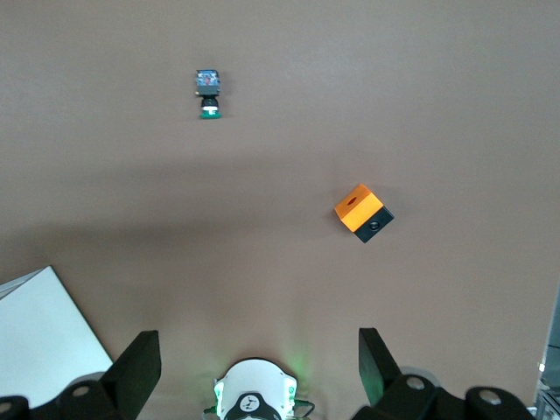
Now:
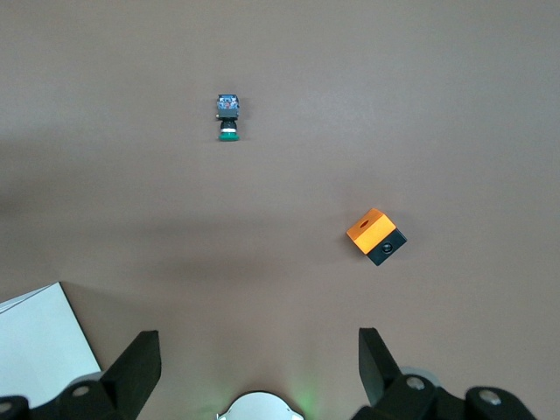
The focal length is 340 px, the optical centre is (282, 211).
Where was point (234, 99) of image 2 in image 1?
[213, 74]
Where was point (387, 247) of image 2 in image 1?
[374, 224]
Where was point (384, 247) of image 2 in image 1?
[371, 224]
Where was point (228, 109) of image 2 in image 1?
[208, 86]
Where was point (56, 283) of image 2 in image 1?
[47, 267]
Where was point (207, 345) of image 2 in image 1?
[202, 318]
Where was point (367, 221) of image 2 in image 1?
[354, 198]
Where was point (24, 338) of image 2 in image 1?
[21, 324]
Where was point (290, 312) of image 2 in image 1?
[280, 286]
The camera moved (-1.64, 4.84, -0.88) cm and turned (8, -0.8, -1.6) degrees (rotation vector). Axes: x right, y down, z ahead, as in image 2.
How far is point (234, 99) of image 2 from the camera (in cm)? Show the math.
Match in image 1: (213, 74)
Lens distortion: small
With the camera's turn undone = (213, 74) rotated by (-8, 0.8, 1.6) degrees = (224, 125)
Parallax in y = 125 − 99 = 26 px
Pixels from centre = 125 − 211 = -86 px
Depth = (focal length × move down − pixels from centre × move ahead) / parallax = (340 × 4.84 − (-86) × (-0.88)) / 26 = (1645.6 − 75.68) / 26 = 1569.92 / 26 = 60.4 cm
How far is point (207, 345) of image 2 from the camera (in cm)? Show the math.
Match in image 1: (202, 318)
Lens distortion: small
With the camera's turn undone = (202, 318) rotated by (-8, 0.8, 1.6) degrees = (199, 370)
Parallax in y = 370 − 345 = 25 px
Pixels from centre = 370 − 211 = 159 px
Depth = (focal length × move down − pixels from centre × move ahead) / parallax = (340 × 4.84 − 159 × (-0.88)) / 25 = (1645.6 − (-139.92)) / 25 = 1785.52 / 25 = 71.4 cm
